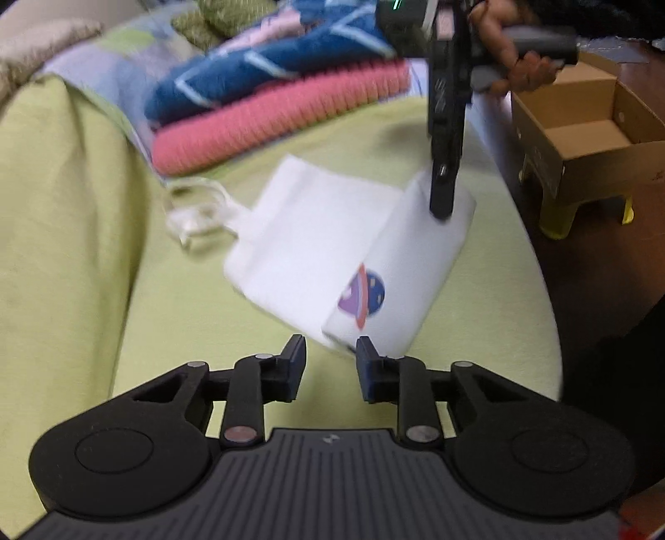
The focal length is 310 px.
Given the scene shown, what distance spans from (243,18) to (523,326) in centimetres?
90.9

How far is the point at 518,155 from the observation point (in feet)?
2.372

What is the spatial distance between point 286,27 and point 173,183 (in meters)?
0.377

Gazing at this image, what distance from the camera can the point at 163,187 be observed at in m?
0.545

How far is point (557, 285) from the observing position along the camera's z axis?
52.7 centimetres

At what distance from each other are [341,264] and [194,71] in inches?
18.74

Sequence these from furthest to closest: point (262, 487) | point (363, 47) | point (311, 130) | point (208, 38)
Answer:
point (208, 38)
point (311, 130)
point (363, 47)
point (262, 487)

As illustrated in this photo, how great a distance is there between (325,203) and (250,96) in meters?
0.302

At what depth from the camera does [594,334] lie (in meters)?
0.452

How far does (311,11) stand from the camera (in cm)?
40.8

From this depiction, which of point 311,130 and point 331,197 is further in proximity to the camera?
point 311,130

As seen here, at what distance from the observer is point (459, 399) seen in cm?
8.2

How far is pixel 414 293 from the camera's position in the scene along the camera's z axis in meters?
0.220

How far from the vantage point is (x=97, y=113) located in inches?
15.12

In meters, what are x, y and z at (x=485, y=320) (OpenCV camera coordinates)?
(0.111, 0.034, 0.213)

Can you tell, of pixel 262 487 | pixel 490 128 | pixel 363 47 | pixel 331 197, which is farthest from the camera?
pixel 490 128

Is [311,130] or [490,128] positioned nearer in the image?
[311,130]

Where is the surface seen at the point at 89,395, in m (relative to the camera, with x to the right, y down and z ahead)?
(-0.350, 0.171, 0.317)

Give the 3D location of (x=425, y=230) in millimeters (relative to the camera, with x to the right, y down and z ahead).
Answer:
(66, -33, 224)

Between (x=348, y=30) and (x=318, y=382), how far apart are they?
0.437 m

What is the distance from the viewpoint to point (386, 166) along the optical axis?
345mm

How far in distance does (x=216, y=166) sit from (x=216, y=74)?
17.4 centimetres

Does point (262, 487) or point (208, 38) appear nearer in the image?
point (262, 487)
